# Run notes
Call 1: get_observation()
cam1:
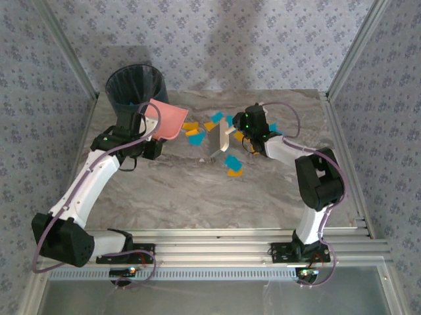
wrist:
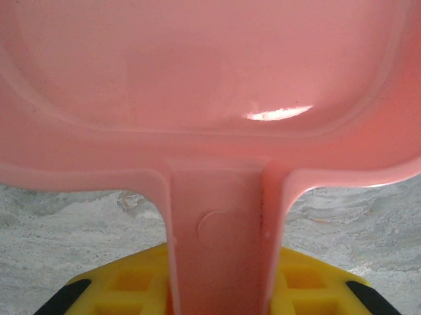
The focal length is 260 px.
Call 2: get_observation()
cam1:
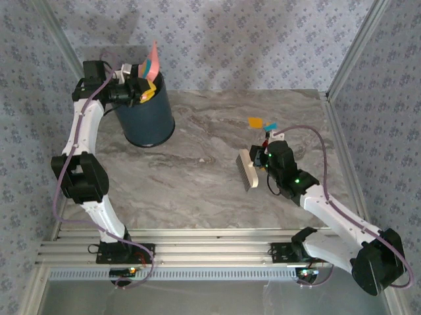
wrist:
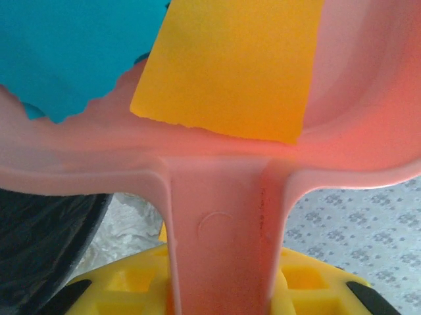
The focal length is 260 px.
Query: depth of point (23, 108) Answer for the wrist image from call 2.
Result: Approx. 7.7 centimetres.
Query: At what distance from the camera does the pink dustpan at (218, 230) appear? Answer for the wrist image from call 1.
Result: Approx. 6.0 centimetres.
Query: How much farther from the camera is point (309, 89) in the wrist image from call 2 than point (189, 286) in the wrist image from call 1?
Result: 2.2 centimetres.
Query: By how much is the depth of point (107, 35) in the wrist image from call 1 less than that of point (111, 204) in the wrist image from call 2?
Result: 36.9 centimetres.
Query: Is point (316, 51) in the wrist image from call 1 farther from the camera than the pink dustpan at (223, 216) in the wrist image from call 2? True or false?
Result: True.
